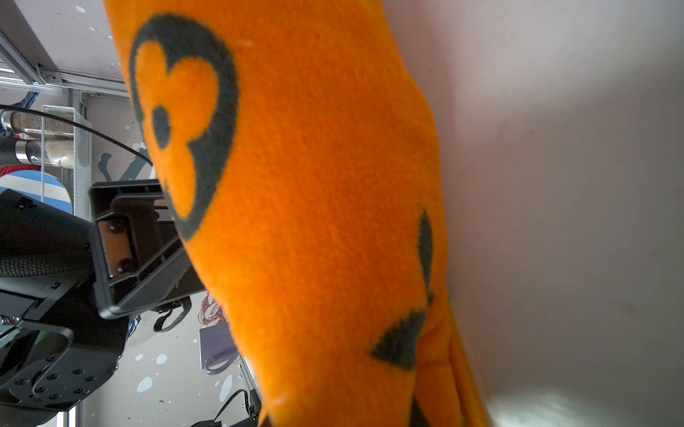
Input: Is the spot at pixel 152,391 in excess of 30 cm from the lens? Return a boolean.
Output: True
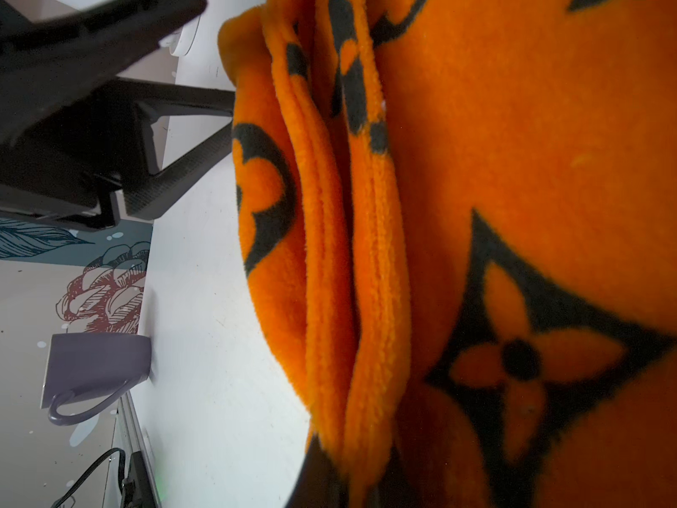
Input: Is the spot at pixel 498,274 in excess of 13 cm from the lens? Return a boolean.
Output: False
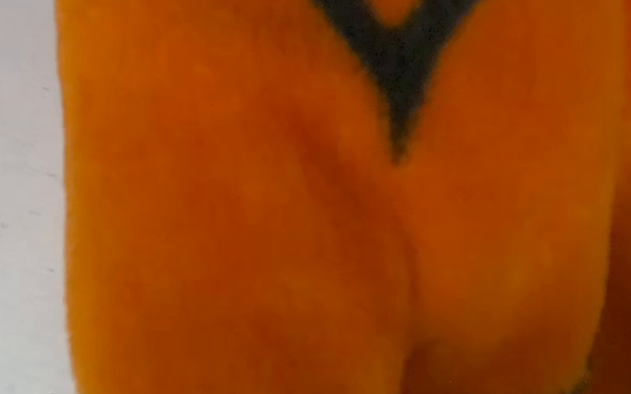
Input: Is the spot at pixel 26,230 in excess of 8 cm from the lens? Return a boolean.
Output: True
